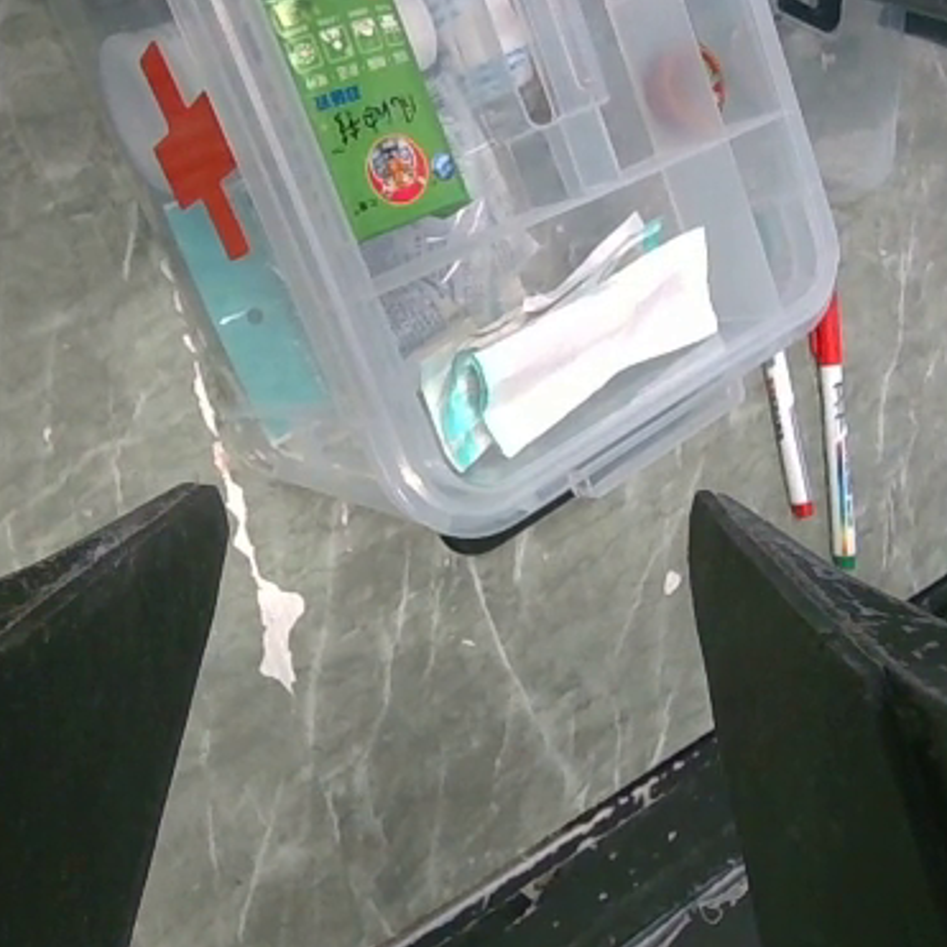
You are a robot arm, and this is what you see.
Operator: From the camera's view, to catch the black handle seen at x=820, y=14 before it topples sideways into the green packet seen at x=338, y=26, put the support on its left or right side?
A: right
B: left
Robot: B
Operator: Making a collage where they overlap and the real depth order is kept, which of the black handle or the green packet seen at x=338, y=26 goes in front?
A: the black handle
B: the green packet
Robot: B
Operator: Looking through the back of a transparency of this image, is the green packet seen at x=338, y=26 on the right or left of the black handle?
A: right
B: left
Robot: A
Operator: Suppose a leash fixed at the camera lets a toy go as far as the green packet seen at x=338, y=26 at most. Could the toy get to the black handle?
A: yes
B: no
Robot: B
